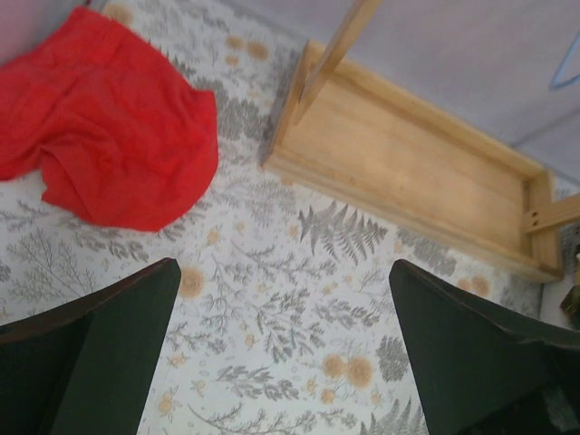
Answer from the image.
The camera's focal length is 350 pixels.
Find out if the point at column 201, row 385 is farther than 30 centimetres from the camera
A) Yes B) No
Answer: A
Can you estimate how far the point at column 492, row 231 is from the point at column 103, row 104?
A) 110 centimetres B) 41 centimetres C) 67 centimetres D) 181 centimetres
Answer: C
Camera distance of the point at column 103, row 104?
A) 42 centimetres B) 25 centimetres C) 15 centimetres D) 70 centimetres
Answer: A
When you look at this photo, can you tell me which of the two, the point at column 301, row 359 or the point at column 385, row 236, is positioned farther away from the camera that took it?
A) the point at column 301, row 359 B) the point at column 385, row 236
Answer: B
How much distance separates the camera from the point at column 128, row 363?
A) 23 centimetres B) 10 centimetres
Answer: B
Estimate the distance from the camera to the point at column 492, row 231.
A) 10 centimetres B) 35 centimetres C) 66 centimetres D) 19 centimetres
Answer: C
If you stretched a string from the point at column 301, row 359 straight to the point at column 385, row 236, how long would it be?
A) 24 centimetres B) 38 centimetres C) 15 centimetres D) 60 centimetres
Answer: A
